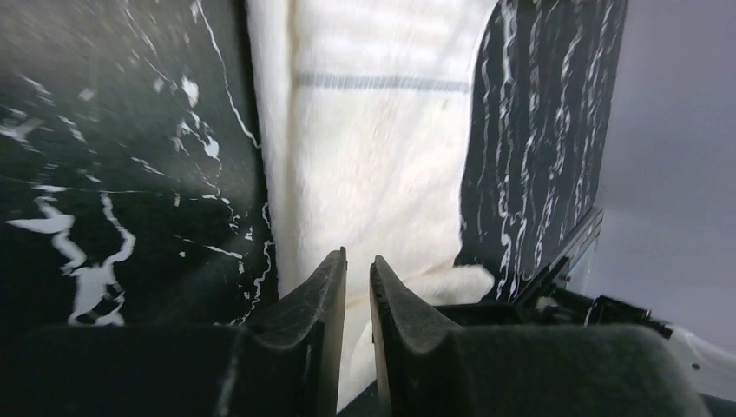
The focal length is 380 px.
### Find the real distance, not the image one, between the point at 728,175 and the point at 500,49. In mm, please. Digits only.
536

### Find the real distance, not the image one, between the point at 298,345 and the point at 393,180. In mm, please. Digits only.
167

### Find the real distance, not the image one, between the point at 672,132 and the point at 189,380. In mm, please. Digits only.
777

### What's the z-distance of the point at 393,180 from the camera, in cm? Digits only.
21.7

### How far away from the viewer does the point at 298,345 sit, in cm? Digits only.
5.7

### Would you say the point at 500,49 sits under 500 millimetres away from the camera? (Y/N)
Y

